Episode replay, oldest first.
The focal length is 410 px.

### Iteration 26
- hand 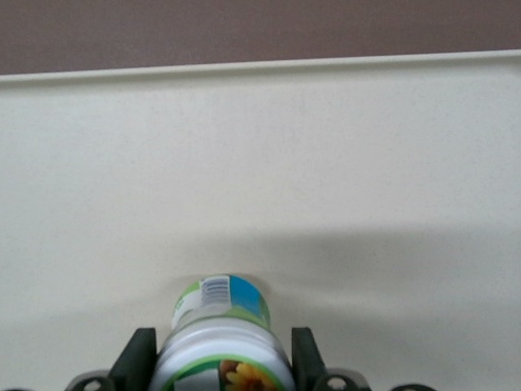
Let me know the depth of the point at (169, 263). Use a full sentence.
Measured from the camera, the point at (169, 263) is 0.232 m away.
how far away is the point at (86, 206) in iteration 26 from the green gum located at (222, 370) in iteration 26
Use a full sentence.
The vector from the green gum located at (222, 370) in iteration 26 to the point at (86, 206) in iteration 26 has a length of 0.141 m.
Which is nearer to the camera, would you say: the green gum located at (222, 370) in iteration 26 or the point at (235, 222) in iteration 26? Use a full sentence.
Of the green gum located at (222, 370) in iteration 26 and the point at (235, 222) in iteration 26, the camera is closer to the green gum located at (222, 370) in iteration 26.

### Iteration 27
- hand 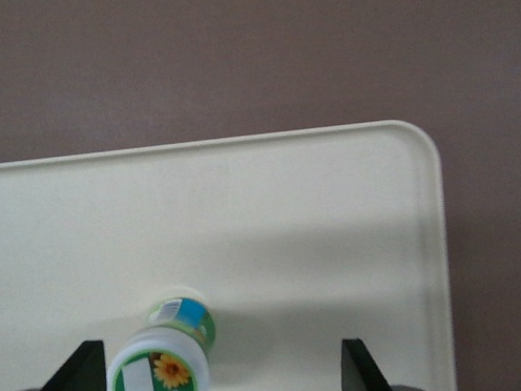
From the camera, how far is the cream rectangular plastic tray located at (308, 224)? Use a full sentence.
Seen from the camera, the cream rectangular plastic tray located at (308, 224) lies at a depth of 0.293 m.
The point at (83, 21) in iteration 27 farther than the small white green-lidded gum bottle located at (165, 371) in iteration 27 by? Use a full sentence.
The depth gap between the small white green-lidded gum bottle located at (165, 371) in iteration 27 and the farther point at (83, 21) in iteration 27 is 0.075 m.
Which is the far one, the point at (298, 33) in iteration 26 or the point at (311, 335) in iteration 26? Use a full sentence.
Of the pair the point at (298, 33) in iteration 26 and the point at (311, 335) in iteration 26, the one farther out is the point at (298, 33) in iteration 26.
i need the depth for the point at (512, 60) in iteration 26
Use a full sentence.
Along the camera's viewing axis, the point at (512, 60) in iteration 26 is 0.228 m out.
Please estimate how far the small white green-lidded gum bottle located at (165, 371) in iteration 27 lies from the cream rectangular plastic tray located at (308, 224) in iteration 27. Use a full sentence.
Measured point to point, the small white green-lidded gum bottle located at (165, 371) in iteration 27 and the cream rectangular plastic tray located at (308, 224) in iteration 27 are 0.139 m apart.
